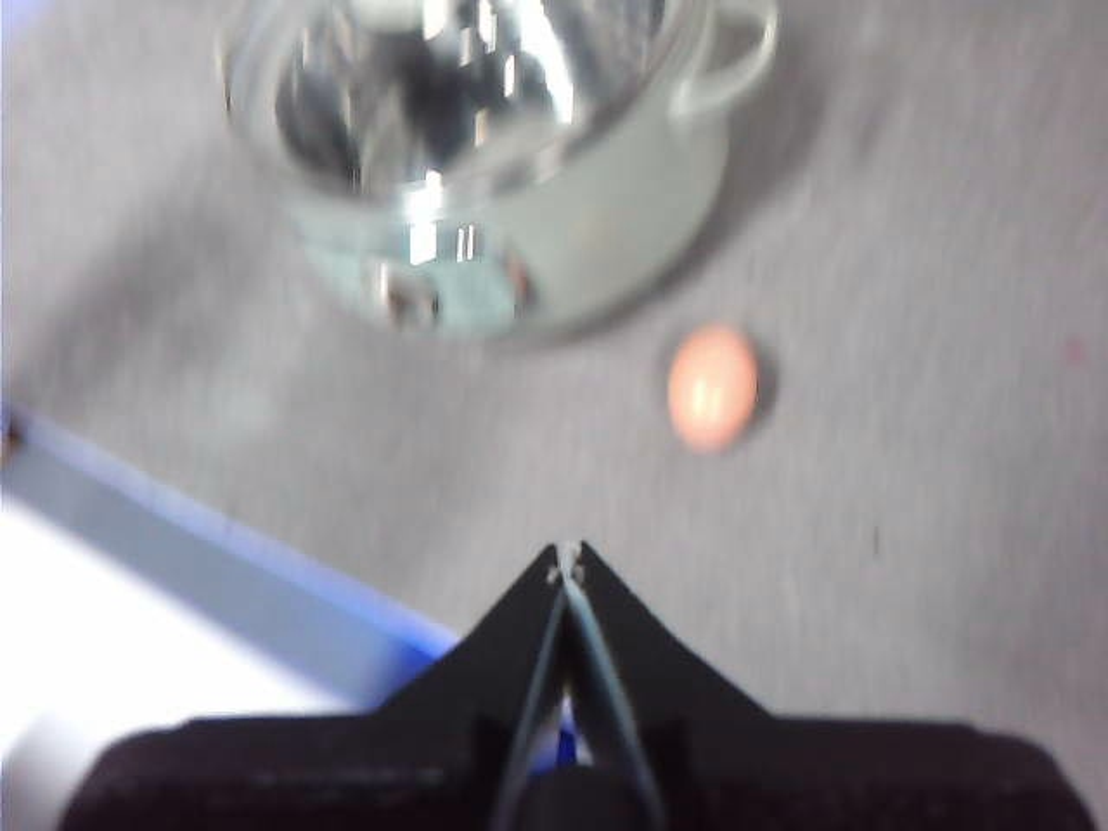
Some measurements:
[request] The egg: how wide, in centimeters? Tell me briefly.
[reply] I'd estimate 4.1 centimeters.
